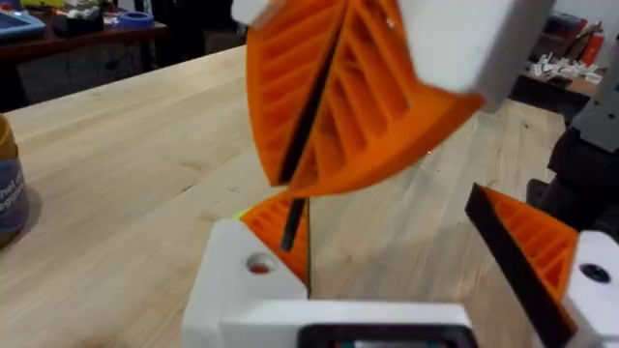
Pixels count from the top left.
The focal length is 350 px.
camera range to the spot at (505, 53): 85 millimeters.
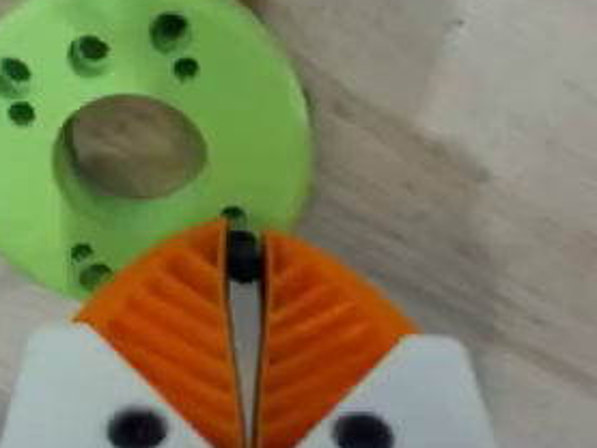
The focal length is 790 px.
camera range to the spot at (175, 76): 177 millimeters.
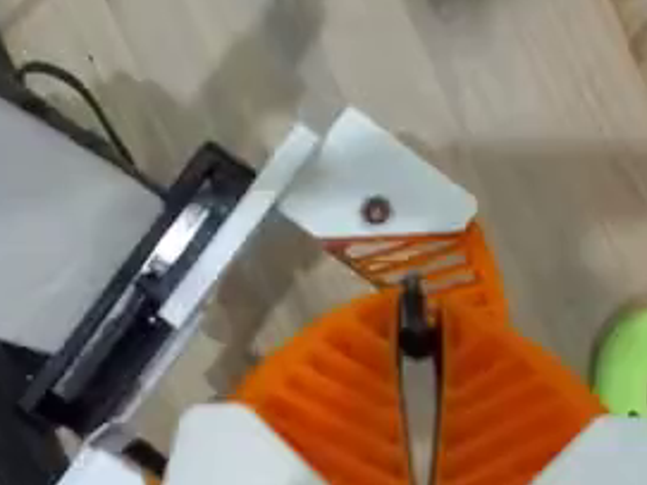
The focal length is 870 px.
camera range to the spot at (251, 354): 467 millimeters.
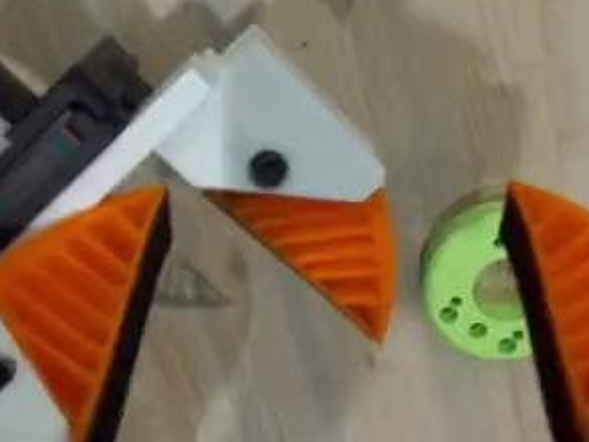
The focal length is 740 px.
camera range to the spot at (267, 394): 437 millimeters.
